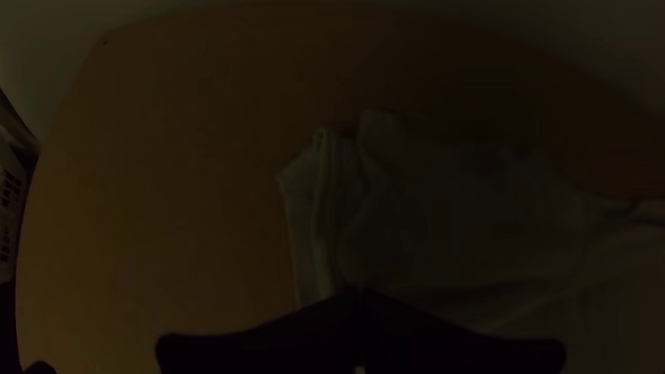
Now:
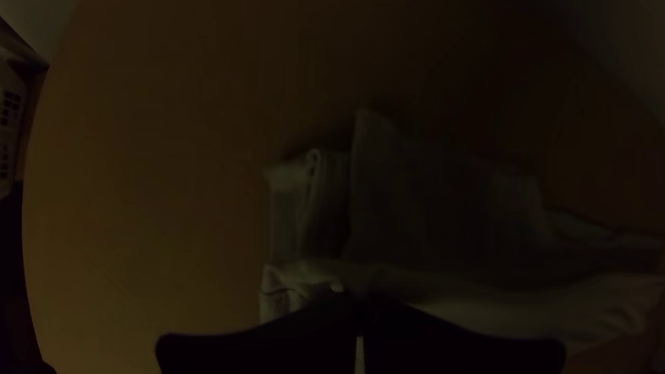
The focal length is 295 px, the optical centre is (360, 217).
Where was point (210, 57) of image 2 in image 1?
[210, 103]
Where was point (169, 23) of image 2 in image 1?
[167, 81]
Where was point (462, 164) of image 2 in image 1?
[472, 146]
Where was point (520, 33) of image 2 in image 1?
[485, 49]
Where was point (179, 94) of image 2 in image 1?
[182, 137]
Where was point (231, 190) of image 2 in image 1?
[243, 217]
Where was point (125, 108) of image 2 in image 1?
[128, 156]
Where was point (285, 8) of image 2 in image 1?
[274, 57]
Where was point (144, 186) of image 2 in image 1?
[148, 225]
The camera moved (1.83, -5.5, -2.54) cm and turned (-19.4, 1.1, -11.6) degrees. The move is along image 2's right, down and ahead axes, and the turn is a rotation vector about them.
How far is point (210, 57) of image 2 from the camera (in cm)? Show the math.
Same point in image 1: (210, 103)
Lens distortion: too large to triangulate
Depth ≈ 18.5 cm
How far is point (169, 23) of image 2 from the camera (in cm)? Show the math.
Same point in image 1: (167, 81)
Lens distortion: too large to triangulate
Depth ≈ 17.5 cm
